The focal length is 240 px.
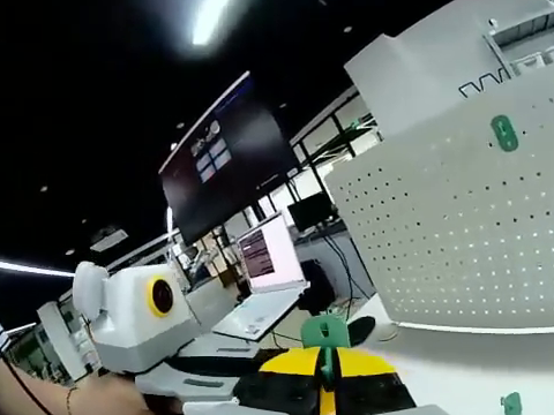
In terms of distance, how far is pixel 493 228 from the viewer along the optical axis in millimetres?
229

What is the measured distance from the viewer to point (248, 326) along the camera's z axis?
2.132ft

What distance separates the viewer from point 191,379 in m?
0.109

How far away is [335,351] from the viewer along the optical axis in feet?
0.314

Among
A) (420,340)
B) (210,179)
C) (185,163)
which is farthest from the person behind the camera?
(185,163)

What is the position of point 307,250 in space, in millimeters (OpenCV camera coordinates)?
(360, 514, 2857)

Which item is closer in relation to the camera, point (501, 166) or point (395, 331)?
point (501, 166)

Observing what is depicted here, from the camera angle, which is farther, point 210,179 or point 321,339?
point 210,179

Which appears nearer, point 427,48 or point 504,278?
point 504,278

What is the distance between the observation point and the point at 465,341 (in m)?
0.280

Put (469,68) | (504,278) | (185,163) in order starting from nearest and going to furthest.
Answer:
(504,278) < (185,163) < (469,68)

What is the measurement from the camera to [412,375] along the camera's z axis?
0.956 ft

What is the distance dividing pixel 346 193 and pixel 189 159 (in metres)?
0.611

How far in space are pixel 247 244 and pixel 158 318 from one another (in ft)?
2.684

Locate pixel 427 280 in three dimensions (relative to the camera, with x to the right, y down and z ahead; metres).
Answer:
(0.260, 0.126, 0.353)

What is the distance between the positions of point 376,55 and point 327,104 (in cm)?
154.0

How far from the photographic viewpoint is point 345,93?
11.855 ft

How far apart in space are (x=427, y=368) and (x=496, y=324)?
0.144 metres

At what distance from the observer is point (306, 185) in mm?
5286

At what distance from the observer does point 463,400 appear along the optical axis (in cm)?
17.8

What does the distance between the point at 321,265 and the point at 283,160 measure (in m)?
2.308

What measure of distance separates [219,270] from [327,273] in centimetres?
266.6

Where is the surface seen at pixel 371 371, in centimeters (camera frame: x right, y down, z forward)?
(3.2, 5.9, 6.8)
